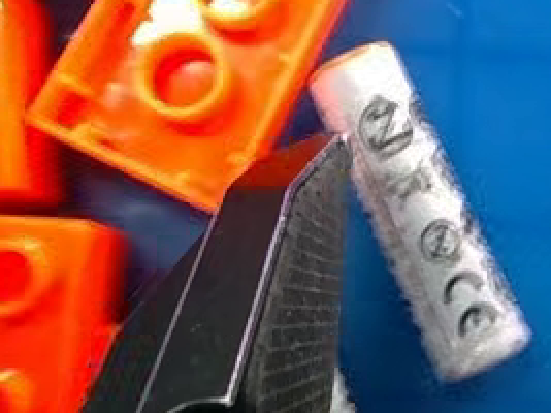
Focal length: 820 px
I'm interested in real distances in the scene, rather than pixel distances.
Prompt: Distance from the spot at column 463, row 170 to the spot at column 19, row 250? Tell me briefly.
Response: The distance is about 6 cm.

Prompt: Depth estimate for the spot at column 85, row 34, please. Tell me briefly.
Response: Roughly 11 cm.

Prompt: Estimate depth: the spot at column 217, row 56. Tell me briefly.
Response: Looks like 11 cm.

Prompt: What is the distance between the camera and the spot at column 547, row 40? Tell me briefly.
Response: The depth is 12 cm.

Prompt: Determine whether the spot at column 461, row 199 is located at a distance greater than 4.4 cm from the camera. Reply YES or NO.
Response: YES

Prompt: Please tell me the depth of the spot at column 19, row 250 as seen from the camera. Tell me briefly.
Response: About 10 cm.

